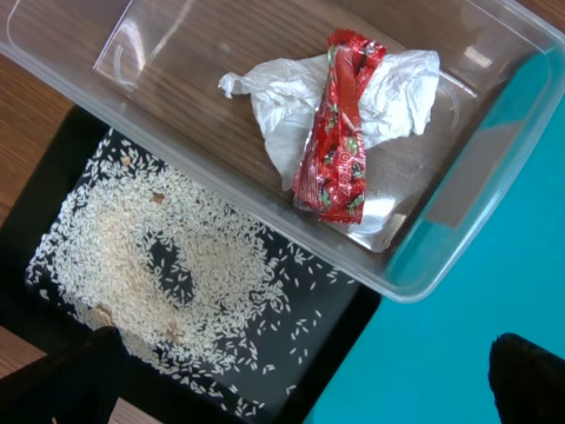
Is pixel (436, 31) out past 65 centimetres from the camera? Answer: No
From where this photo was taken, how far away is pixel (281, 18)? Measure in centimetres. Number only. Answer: 31.5
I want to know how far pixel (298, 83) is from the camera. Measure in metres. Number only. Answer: 0.262
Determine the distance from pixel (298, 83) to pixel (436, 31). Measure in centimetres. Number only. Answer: 11.1
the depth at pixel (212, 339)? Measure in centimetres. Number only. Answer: 32.8
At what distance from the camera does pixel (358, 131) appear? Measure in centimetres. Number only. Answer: 25.7
